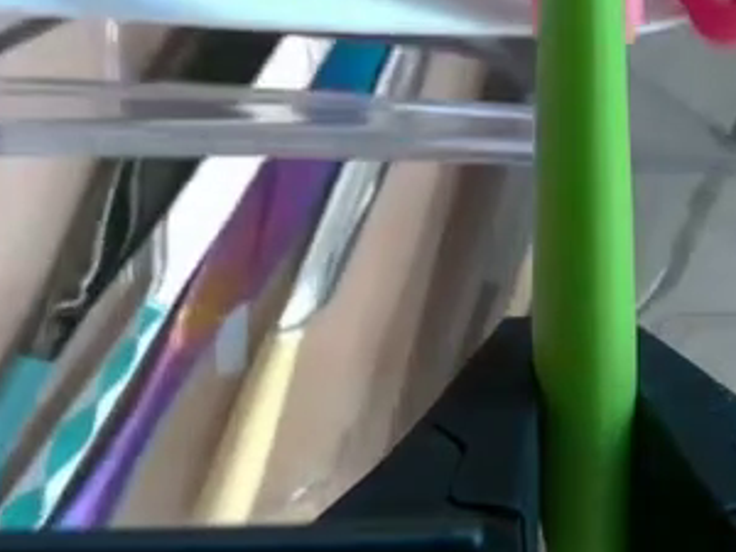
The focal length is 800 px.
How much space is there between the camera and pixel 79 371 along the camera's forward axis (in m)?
0.230

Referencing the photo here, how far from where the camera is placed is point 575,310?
0.078 metres

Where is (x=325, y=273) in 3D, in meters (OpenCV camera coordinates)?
(-0.011, -0.001, 0.237)

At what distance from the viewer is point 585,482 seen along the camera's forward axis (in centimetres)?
7.9

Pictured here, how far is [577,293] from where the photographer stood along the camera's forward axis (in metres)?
0.078

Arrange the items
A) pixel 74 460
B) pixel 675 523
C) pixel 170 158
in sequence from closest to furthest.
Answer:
1. pixel 675 523
2. pixel 170 158
3. pixel 74 460

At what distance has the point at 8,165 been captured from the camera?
19.2cm

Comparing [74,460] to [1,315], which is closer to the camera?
[1,315]

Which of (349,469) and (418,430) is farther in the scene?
(349,469)

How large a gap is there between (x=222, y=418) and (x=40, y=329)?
65 millimetres

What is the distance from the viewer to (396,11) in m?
0.101

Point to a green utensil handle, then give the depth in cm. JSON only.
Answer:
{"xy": [580, 158], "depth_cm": 7.7}

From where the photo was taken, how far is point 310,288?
238 millimetres

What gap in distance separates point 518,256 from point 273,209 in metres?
0.088

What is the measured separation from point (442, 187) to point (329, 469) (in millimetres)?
130

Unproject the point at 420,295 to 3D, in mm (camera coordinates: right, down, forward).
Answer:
(18, 6, 262)

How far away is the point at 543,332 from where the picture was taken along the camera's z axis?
0.081 m
